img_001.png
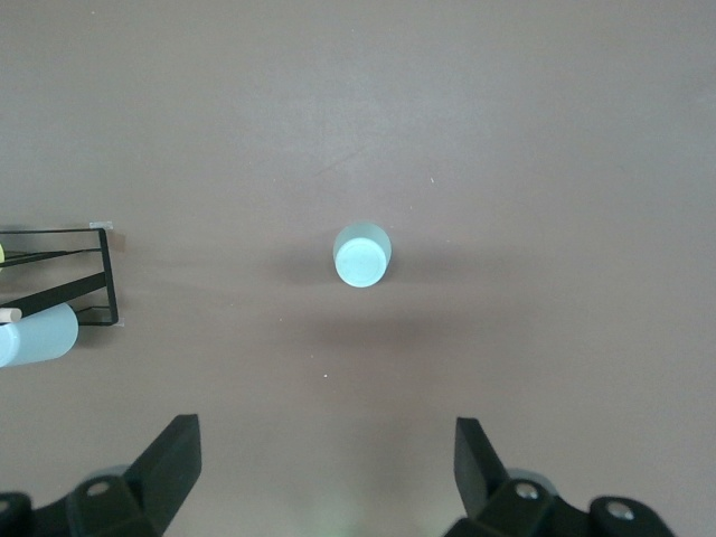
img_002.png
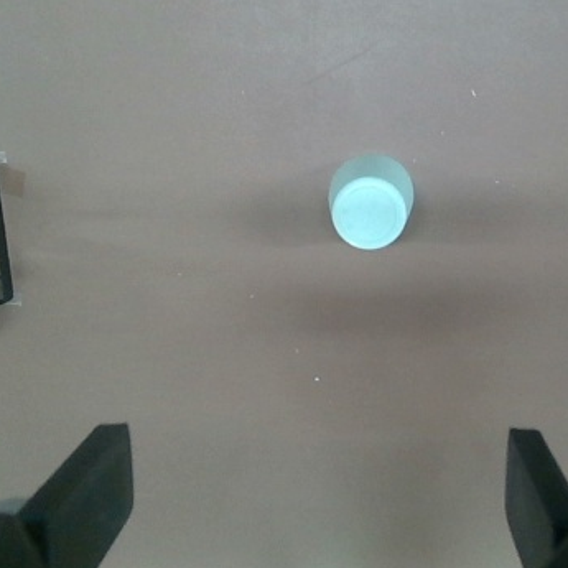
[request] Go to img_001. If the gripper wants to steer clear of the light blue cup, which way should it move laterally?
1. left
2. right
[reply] 2.
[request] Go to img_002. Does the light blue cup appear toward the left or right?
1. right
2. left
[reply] 1.
